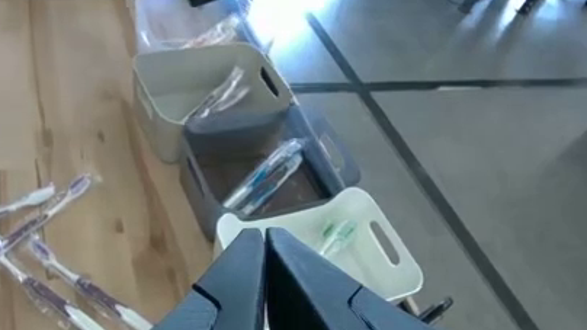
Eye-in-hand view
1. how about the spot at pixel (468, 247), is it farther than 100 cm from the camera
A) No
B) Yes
B
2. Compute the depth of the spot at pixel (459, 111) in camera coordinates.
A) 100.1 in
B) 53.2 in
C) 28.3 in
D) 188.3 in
A
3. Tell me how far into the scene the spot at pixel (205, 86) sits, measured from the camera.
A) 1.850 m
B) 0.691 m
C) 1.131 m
B
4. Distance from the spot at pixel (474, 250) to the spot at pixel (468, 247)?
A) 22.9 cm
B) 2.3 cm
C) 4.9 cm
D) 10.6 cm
B
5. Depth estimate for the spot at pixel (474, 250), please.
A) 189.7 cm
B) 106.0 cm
A
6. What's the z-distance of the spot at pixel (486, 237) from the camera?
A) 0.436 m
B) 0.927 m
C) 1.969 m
C
